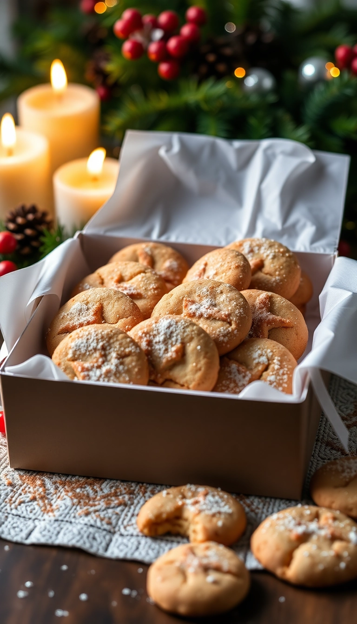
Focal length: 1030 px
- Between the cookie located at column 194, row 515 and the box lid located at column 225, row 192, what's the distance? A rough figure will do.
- 32 centimetres
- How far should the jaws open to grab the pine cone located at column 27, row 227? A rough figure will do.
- 4 centimetres
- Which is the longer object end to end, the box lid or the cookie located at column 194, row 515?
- the box lid
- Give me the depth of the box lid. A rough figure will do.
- 85 centimetres
